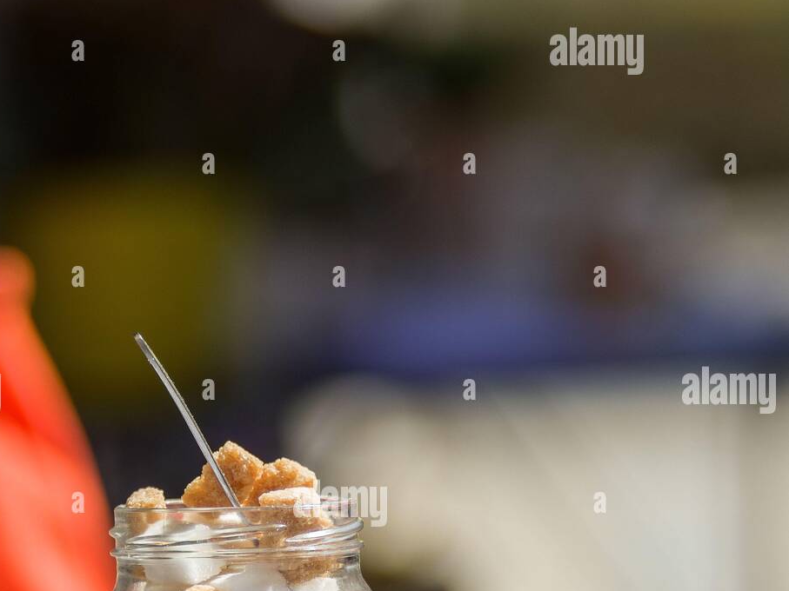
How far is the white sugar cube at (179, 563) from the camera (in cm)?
108.0
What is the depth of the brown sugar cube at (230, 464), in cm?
111.3
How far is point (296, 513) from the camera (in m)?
1.08
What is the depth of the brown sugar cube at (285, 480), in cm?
110.8
